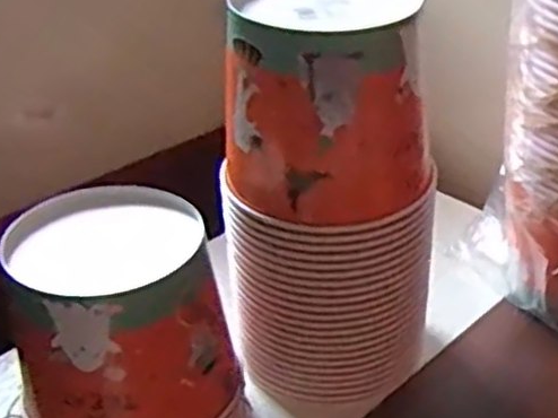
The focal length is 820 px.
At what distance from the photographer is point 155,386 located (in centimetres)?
55.6

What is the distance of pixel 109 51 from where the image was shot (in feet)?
3.28

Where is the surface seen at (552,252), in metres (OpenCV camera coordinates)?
(0.235, 0.036, 0.683)

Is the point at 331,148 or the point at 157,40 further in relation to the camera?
the point at 157,40

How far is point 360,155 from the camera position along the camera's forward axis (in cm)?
56.5

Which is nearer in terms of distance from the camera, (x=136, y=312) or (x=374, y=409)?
(x=136, y=312)

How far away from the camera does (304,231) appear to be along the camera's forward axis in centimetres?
59.3

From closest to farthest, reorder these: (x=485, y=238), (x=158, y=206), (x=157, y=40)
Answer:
(x=158, y=206)
(x=485, y=238)
(x=157, y=40)

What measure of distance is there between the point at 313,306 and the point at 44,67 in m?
0.49

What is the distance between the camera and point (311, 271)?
0.61 m

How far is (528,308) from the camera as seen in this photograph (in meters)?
0.75

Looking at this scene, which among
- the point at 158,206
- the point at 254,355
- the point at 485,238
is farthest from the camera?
the point at 485,238

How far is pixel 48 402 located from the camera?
56.0cm

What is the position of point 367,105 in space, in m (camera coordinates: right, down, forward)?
(0.059, -0.068, 0.547)

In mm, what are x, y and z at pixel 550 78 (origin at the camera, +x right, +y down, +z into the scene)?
(213, -102, 636)

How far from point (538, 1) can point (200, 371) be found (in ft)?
1.22

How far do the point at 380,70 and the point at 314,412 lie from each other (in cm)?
29.3

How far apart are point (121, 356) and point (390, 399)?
0.24 metres

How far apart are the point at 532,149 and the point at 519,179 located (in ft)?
0.09

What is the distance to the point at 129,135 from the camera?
1071 mm

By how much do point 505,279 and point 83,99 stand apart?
54.5 cm

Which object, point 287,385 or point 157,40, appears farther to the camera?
point 157,40

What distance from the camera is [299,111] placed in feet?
1.81
